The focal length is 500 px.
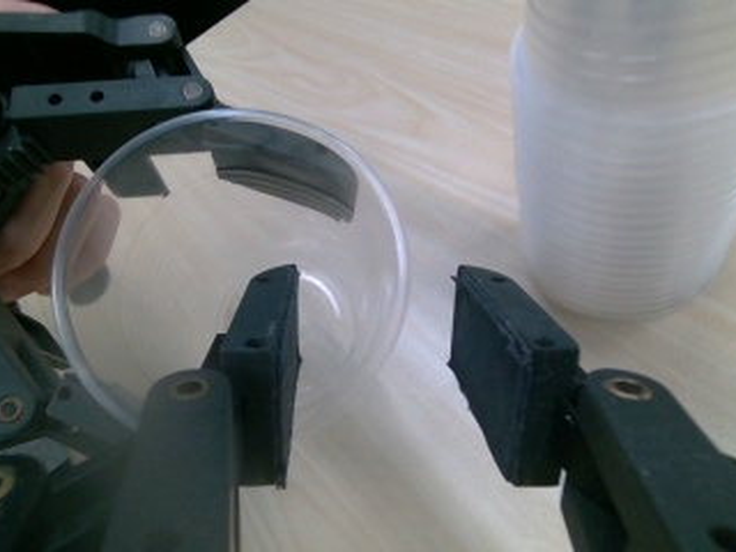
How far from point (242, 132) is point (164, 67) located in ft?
0.122

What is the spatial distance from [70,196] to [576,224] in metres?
0.156

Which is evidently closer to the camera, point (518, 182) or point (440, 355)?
point (518, 182)

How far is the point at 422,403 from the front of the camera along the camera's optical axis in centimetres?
19.3

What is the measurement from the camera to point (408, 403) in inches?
7.67

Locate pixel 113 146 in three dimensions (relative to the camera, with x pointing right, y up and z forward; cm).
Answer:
(-6.4, 3.3, 12.2)

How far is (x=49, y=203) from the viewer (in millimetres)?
134

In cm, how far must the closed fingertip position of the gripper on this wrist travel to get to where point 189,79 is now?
7.2

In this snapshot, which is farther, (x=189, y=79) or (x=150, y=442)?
(x=189, y=79)

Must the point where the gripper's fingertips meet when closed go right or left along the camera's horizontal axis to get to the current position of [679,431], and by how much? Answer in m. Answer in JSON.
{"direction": "right", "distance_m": 0.037}

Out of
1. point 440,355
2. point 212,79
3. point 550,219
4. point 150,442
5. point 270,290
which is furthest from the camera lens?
point 212,79

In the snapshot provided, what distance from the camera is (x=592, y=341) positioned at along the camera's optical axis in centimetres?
19.0

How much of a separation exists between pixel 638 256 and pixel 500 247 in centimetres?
6.8

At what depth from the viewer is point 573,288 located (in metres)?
0.188

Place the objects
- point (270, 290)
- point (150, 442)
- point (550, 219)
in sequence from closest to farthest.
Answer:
1. point (150, 442)
2. point (270, 290)
3. point (550, 219)

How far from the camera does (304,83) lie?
0.352 meters

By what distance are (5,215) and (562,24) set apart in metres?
0.148

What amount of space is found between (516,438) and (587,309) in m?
0.128

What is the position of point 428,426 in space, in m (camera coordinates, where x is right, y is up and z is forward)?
(0.022, -0.056, 0.188)

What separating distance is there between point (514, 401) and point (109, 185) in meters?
0.093

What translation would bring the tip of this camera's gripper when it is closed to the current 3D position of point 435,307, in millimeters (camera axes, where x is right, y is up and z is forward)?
(28, -7, 104)

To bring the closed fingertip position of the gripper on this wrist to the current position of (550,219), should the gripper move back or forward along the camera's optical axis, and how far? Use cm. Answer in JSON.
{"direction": "forward", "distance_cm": 5.7}

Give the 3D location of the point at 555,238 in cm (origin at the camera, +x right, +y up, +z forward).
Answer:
(6.3, 1.3, 17.4)

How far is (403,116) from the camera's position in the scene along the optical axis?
0.299 meters

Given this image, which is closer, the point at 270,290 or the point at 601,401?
the point at 601,401

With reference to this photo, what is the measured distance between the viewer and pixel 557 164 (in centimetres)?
14.9

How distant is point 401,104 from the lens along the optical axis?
0.305 meters
